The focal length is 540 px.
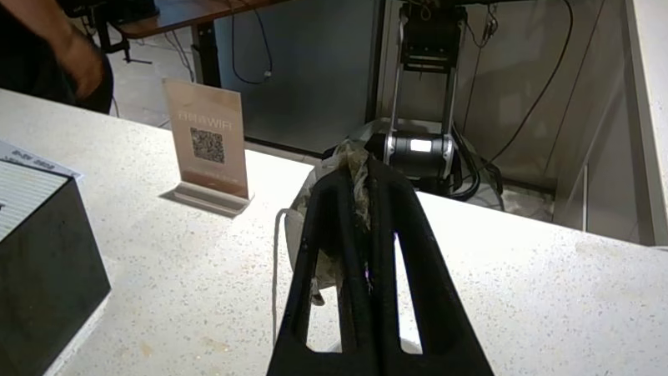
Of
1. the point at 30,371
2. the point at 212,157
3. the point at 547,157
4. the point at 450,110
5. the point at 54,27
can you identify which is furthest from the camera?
the point at 547,157

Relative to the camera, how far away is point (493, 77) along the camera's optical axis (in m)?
1.599

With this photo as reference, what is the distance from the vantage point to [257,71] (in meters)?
1.862

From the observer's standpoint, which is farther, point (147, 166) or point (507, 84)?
point (507, 84)

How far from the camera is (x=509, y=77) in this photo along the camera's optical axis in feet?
5.184

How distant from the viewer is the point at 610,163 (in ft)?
3.681

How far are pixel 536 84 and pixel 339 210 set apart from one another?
1604 millimetres

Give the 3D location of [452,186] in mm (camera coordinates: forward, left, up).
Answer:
(1582, -346, 5)

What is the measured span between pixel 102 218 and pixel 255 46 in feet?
4.091

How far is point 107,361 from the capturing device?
50.2 centimetres

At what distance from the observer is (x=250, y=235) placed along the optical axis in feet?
2.105

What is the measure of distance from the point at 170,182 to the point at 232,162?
0.121 meters

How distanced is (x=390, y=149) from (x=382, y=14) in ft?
1.538

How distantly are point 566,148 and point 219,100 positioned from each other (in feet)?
4.462

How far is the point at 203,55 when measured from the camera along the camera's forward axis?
1.550 meters

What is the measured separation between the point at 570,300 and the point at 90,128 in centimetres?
70.9

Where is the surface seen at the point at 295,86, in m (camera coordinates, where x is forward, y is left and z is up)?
(1.853, 0.134, 0.351)

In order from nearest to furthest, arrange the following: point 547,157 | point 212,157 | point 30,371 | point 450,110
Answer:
1. point 30,371
2. point 212,157
3. point 450,110
4. point 547,157

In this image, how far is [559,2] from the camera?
4.630 feet

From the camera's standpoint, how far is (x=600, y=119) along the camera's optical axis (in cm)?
131.3

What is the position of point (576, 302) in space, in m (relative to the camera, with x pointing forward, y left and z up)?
(0.567, -0.256, -0.121)

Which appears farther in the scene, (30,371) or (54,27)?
(54,27)

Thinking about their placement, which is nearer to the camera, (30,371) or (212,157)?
(30,371)
